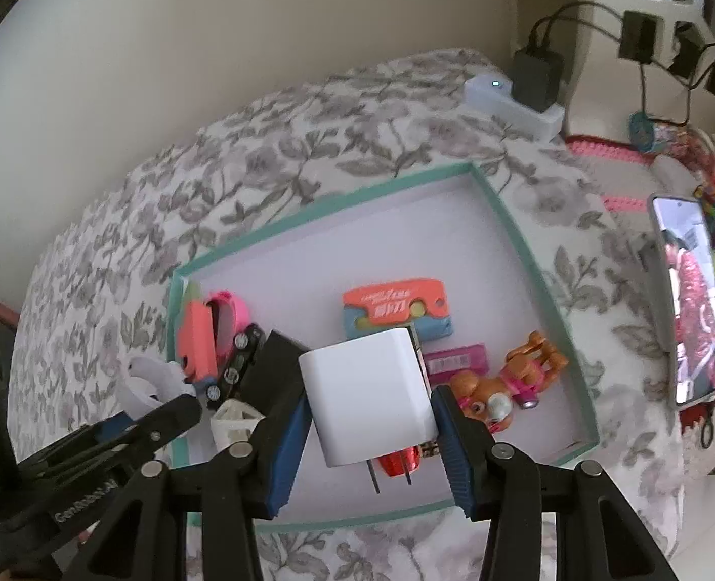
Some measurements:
* **the white plug adapter at [368, 398] distance from viewpoint:** 9.9 centimeters.
* **the spot at pixel [547, 184] distance from lens:** 23.9 centimeters.
* **the white power strip at [514, 105]-the pink flat pack at [456, 360] closer to camera:** The pink flat pack.
* **the brown toy dog at [507, 383] depth estimate:** 15.1 centimeters.
* **the spot at pixel [475, 225] depth (from camera):** 23.6 centimeters.
* **camera-nearest of the spot at pixel [155, 476] and the spot at pixel [214, 254]:** The spot at pixel [155, 476].
